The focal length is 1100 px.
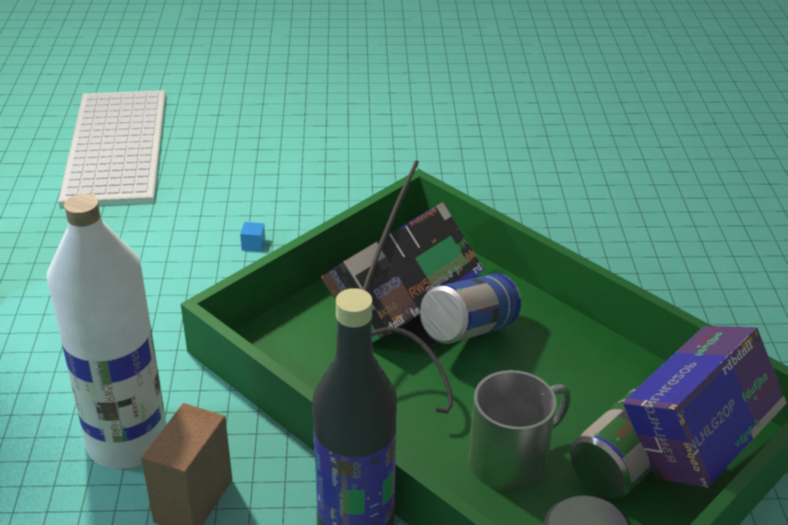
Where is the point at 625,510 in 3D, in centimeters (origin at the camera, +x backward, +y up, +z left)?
(-111.9, -25.4, -23.6)

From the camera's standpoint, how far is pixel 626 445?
3.591ft

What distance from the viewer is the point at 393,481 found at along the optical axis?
1.04m

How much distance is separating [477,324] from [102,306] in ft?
1.41

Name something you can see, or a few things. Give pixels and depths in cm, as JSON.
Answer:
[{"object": "box", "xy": [408, 267], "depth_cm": 129.4}]

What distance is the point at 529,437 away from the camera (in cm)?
108.8

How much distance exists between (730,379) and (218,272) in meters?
0.66

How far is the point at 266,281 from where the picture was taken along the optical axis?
132.9 centimetres

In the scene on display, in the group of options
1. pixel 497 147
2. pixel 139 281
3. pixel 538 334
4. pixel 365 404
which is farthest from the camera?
pixel 497 147

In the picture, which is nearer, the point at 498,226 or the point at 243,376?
the point at 243,376

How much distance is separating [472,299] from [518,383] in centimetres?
12.9

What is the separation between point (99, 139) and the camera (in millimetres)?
1636

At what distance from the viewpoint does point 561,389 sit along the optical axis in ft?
3.75

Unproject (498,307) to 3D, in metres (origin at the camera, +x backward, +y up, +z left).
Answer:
(-1.271, -0.052, -0.121)

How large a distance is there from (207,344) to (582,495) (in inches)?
17.84

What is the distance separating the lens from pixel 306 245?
1.35 metres

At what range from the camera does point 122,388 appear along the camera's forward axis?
1.09 m

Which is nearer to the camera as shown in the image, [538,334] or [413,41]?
[538,334]
